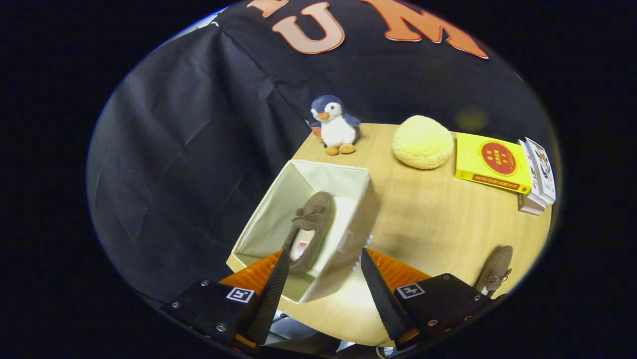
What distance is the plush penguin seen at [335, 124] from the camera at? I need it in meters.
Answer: I'd estimate 0.485 meters.
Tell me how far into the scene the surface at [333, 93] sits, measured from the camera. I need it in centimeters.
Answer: Close to 67.2 centimeters.
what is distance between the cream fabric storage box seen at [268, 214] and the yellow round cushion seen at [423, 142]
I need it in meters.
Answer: Looks like 0.406 meters.
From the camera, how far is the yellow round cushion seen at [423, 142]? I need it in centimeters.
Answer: Around 32.5 centimeters.
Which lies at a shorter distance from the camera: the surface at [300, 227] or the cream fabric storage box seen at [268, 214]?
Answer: Pretty sure it's the cream fabric storage box seen at [268, 214].
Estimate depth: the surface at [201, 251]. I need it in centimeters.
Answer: Roughly 63.8 centimeters from the viewpoint.
